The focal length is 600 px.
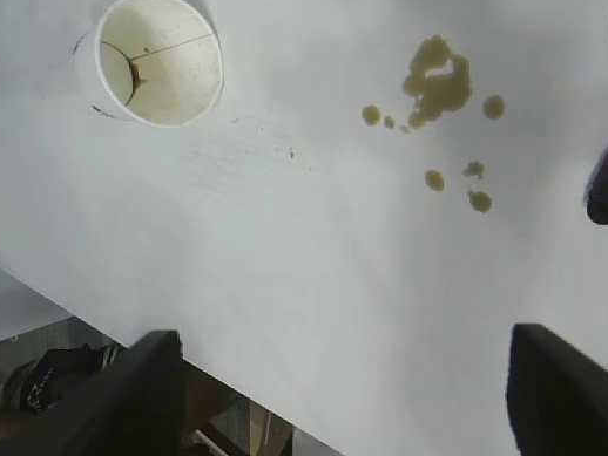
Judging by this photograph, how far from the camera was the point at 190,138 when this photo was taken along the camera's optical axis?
0.443 metres

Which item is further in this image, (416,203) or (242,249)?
(242,249)

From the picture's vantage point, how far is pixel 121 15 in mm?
354

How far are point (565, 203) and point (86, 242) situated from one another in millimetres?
428

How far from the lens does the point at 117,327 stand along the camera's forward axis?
557 millimetres

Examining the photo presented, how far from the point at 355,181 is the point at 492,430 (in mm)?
159

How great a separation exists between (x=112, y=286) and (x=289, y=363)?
0.693 ft

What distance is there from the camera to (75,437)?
82mm

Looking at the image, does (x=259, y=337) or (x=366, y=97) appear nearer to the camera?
(x=366, y=97)

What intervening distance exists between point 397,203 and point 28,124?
0.407 meters

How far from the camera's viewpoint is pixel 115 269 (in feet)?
1.771

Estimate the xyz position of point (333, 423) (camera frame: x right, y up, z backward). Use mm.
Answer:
(20, -130, -401)

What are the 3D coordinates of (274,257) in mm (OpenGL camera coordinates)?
(-20, -20, -410)

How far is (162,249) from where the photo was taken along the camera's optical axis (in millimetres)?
490

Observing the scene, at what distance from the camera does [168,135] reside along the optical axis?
0.459 m

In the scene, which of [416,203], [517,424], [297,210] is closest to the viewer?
[517,424]

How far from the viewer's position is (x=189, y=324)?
1.592ft

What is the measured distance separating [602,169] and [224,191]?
25.3 cm

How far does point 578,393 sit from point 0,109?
64.4cm

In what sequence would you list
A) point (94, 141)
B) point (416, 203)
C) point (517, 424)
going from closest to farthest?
point (517, 424), point (416, 203), point (94, 141)

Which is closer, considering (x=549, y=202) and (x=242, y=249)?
(x=549, y=202)

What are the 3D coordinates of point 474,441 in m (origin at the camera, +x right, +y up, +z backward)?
(0.095, -0.119, -0.335)

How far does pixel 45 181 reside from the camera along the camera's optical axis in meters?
0.587
